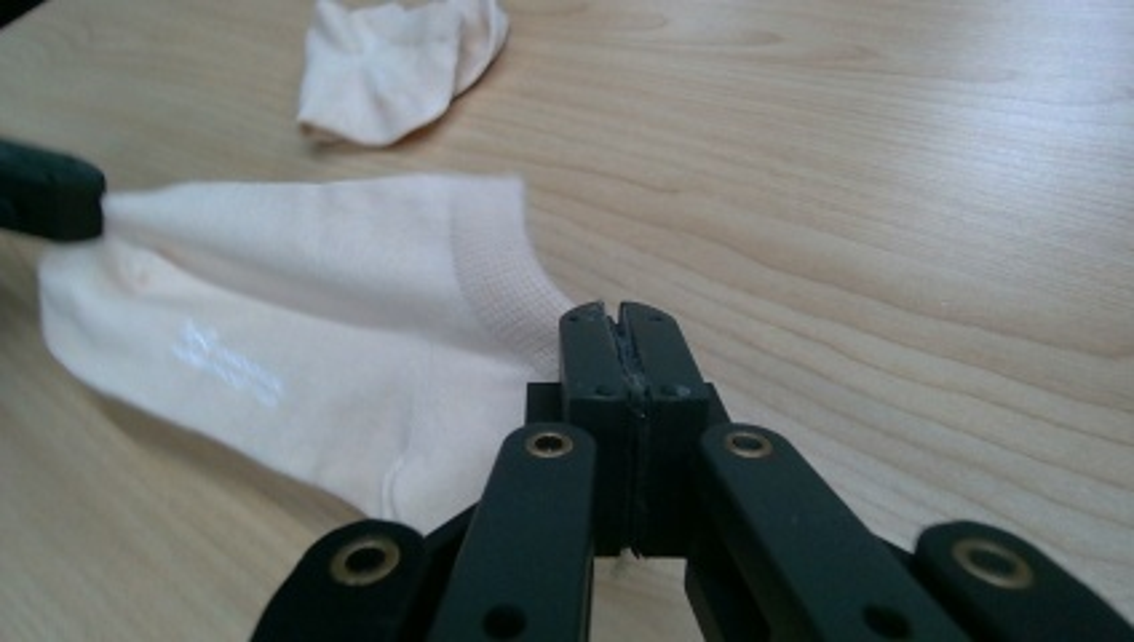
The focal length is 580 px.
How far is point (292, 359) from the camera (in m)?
0.17
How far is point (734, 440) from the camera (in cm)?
7.4
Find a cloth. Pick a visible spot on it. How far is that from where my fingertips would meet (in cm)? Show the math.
Where the fingertips would meet: pixel (611, 354), depth ~ 11.2 cm
Cloth: pixel (394, 57), depth ~ 25.5 cm
Ahead = object depth - fingertip depth = 25.5 - 11.2 = 14.3 cm
Right of the fingertips ~ -8.4 cm
Down from the fingertips ~ -12.2 cm
Straight-line distance = sqrt(ahead**2 + right**2 + down**2) = sqrt(14.3**2 + (-8.4)**2 + (-12.2)**2) = 20.6 cm
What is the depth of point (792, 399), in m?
0.15
